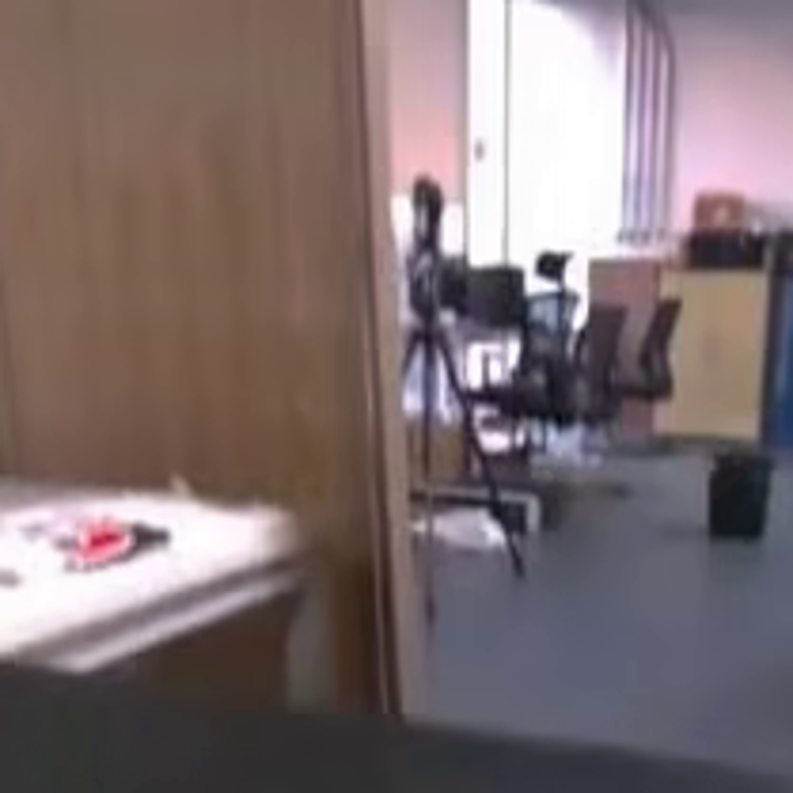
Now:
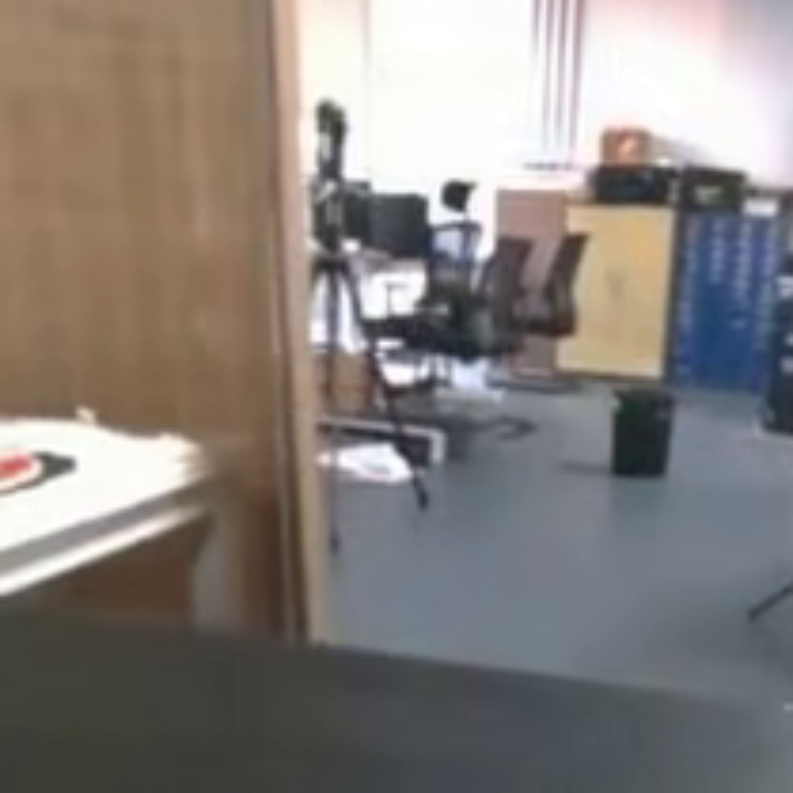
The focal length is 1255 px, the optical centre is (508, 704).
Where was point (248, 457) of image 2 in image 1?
[340, 527]
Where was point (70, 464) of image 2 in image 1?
[163, 536]
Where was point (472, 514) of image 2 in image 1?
[567, 579]
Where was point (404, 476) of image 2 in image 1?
[499, 541]
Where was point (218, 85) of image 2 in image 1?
[313, 162]
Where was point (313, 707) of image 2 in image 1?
[396, 787]
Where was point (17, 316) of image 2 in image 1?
[118, 392]
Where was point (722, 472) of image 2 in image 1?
out of view
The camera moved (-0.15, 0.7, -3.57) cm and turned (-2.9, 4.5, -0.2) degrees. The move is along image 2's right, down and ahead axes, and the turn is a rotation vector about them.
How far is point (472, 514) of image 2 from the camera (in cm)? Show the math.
In image 1: (567, 579)
Lens distortion: small
With the camera's turn undone = (567, 579) rotated by (2.9, -4.5, 0.2) degrees = (469, 515)
Shift in x = 469 - 472 = -3 px, too small to triangulate
Depth ≈ 445.4 cm
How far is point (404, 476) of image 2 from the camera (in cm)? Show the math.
In image 1: (499, 541)
Lens distortion: small
With the camera's turn undone = (499, 541) rotated by (2.9, -4.5, 0.2) degrees = (400, 475)
Shift in x = 400 - 404 = -4 px, too small to triangulate
Depth ≈ 489.7 cm
